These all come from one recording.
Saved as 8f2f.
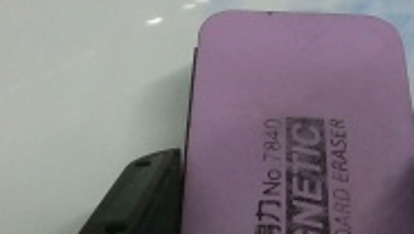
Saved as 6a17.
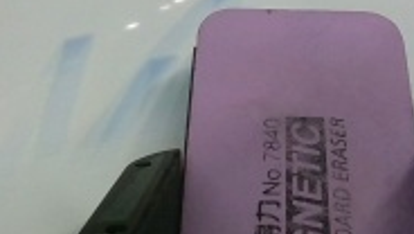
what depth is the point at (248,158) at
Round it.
9 cm
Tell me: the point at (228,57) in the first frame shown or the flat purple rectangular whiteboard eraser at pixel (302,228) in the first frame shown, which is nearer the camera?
The flat purple rectangular whiteboard eraser at pixel (302,228) in the first frame shown
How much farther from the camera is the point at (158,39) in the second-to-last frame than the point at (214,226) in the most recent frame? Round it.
7 cm
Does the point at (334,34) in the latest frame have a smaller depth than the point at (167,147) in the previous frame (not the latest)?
Yes
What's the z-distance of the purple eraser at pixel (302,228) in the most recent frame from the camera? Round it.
8 cm
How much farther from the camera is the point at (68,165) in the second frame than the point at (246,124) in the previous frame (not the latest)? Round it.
4 cm
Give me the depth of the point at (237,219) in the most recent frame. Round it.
9 cm
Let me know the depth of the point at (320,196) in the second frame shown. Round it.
9 cm
